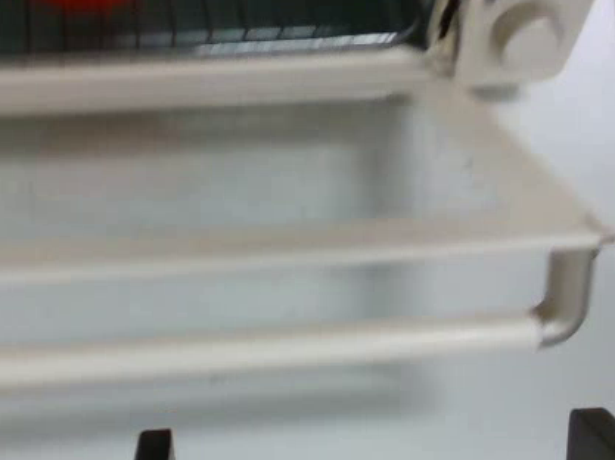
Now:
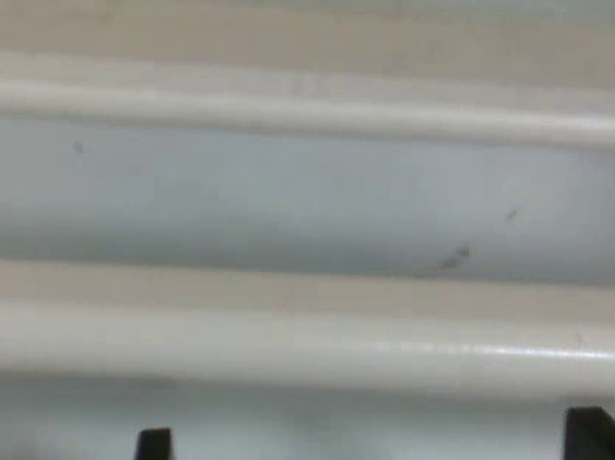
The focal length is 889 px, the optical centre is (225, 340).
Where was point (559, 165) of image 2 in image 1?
[310, 294]
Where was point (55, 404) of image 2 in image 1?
[47, 447]
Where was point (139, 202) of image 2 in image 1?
[83, 338]
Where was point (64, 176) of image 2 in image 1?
[41, 329]
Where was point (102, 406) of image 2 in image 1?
[72, 445]
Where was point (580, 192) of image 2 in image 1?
[323, 306]
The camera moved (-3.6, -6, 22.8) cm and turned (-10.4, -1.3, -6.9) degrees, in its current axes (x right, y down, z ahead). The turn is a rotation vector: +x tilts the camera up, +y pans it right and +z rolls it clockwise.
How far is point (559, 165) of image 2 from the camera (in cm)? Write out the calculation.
In image 1: (310, 294)
Lens distortion: small
With the camera's turn undone = (310, 294) rotated by (10.4, 1.3, 6.9) degrees = (348, 141)
Parallax in x = 348 - 559 = -211 px
Pixels from centre = 348 - 225 = 123 px
Depth = (focal length * move right - pixels from centre * move ahead) / parallax = (889 * (-3.6) - 123 * 22.8) / (-211) = (-3200.4 - 2804.4) / (-211) = -6004.8 / (-211) = 28.5 cm
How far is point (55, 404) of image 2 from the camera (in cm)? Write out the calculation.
In image 1: (47, 447)
Lens distortion: small
With the camera's turn undone = (47, 447) rotated by (10.4, 1.3, 6.9) degrees = (67, 265)
Parallax in y = 265 - 404 = -139 px
Pixels from centre = 265 - 340 = -75 px
Depth = (focal length * move down - pixels from centre * move ahead) / parallax = (889 * (-6) - (-75) * 22.8) / (-139) = (-5334 - (-1710)) / (-139) = -3624 / (-139) = 26.1 cm
